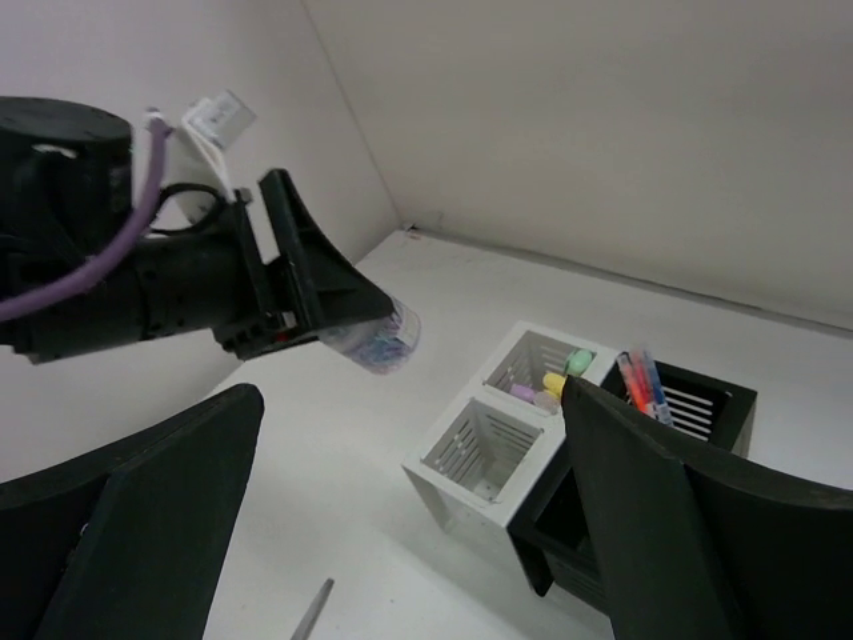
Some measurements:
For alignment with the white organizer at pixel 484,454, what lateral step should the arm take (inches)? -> 2.4 right
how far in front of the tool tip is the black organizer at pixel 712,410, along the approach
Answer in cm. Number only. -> 13.3
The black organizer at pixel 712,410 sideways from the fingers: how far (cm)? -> 23.3 right
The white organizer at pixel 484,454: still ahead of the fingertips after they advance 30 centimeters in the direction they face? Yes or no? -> No
